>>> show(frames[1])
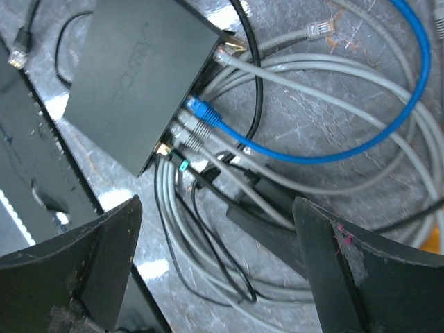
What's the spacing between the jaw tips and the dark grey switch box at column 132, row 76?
14.9 centimetres

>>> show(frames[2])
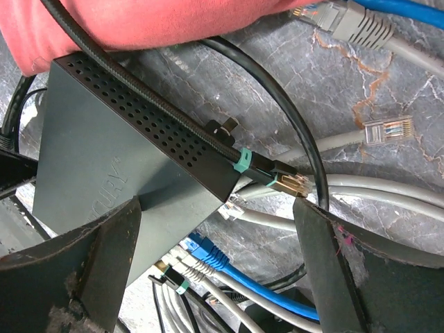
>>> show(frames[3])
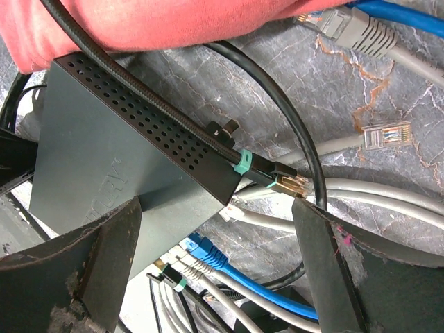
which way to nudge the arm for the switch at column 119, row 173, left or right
Left

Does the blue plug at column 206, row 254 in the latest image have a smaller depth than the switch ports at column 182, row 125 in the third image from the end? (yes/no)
Yes

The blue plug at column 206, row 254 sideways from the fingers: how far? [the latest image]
0.8 centimetres left

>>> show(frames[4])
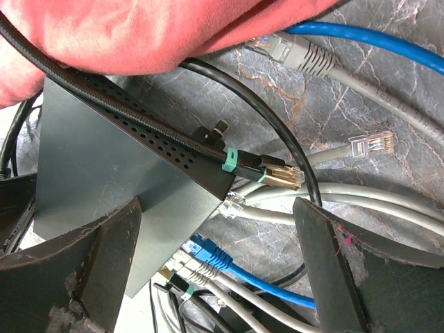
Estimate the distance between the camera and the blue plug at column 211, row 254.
17.8 centimetres

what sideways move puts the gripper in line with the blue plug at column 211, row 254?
0.4 centimetres left

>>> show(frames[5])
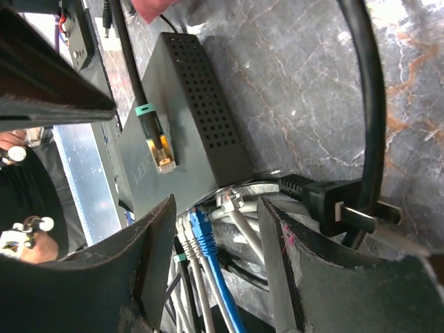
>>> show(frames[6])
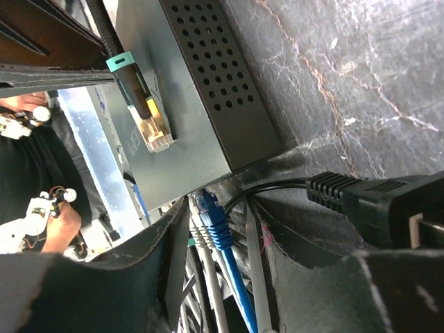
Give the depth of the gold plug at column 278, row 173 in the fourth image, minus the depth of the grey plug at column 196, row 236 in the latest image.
-3.1 centimetres

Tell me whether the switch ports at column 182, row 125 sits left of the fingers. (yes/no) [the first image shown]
Yes

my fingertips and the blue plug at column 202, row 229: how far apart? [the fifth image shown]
4.5 centimetres

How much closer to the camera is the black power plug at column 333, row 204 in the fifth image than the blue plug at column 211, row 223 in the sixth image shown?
3.6 centimetres

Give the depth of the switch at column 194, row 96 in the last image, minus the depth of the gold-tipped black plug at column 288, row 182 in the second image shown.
-4.3 centimetres

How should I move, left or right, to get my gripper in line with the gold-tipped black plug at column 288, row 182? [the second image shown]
Right

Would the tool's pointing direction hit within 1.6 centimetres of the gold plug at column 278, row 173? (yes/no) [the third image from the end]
No

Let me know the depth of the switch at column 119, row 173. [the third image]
14.5 centimetres

